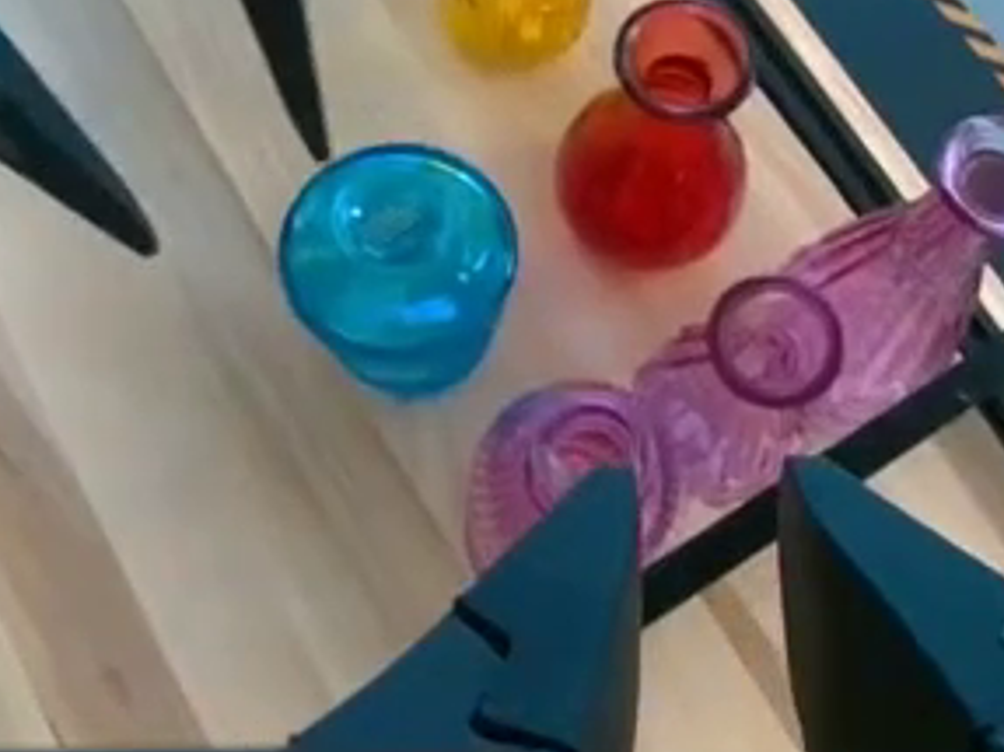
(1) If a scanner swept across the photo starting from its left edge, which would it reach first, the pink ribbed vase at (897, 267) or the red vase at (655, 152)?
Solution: the red vase
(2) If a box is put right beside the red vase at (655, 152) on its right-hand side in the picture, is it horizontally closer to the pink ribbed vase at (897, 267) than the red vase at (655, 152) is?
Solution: yes
